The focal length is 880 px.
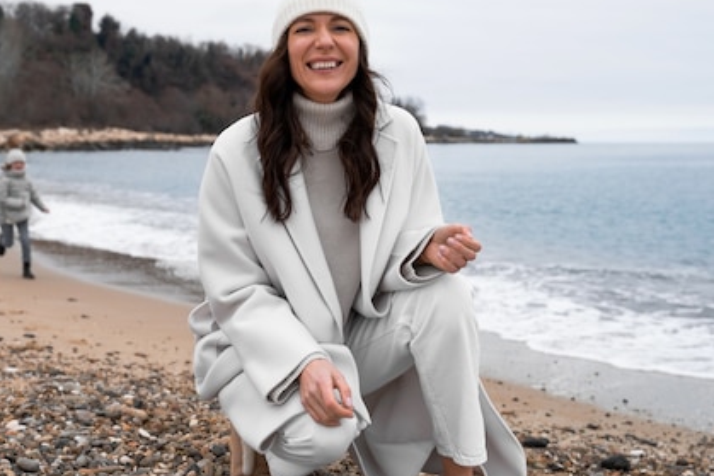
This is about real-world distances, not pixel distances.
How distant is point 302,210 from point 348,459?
1241 millimetres

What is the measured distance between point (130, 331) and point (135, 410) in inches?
112

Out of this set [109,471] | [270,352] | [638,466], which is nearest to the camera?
[270,352]

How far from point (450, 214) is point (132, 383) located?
21.8m

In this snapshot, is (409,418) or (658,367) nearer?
(409,418)

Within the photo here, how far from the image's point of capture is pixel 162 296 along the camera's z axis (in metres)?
8.74

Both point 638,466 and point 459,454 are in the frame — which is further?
point 638,466

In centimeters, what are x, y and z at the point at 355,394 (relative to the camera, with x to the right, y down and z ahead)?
(-1, 45, 251)

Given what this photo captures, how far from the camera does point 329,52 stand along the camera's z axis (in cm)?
267

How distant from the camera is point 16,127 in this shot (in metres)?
78.6

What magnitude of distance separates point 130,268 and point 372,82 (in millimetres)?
8297

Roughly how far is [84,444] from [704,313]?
7.66 metres

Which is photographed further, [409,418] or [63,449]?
[63,449]

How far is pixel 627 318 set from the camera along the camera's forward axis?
8.68 m

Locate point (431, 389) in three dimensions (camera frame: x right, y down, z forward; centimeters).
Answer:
(22, 45, 262)

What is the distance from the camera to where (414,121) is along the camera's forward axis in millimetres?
2906

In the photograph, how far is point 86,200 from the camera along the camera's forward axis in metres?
22.4

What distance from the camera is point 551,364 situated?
21.4ft

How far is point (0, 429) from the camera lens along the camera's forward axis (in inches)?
136

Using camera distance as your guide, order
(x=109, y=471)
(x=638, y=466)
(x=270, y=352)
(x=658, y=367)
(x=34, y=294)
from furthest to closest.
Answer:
(x=34, y=294), (x=658, y=367), (x=638, y=466), (x=109, y=471), (x=270, y=352)

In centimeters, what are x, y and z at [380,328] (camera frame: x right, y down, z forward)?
(7, 28, 269)

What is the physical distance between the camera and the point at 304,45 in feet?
8.74

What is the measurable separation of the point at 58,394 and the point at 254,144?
205 centimetres
